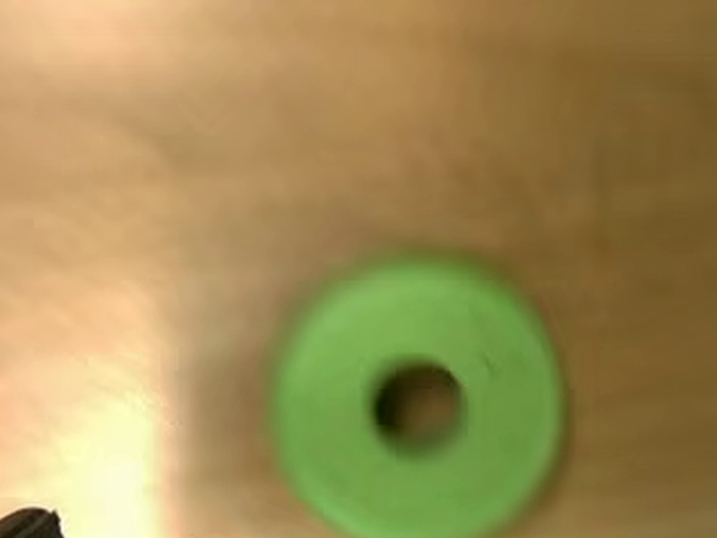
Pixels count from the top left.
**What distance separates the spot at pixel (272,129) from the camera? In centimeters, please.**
The depth is 16.7 centimeters.

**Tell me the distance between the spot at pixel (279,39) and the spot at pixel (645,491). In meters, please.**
Close to 0.111 meters.

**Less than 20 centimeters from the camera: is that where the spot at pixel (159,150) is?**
Yes.

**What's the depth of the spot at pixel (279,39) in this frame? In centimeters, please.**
About 16.7 centimeters.

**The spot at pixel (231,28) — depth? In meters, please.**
I'd say 0.167 meters.

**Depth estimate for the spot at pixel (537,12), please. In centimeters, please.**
16.7 centimeters.

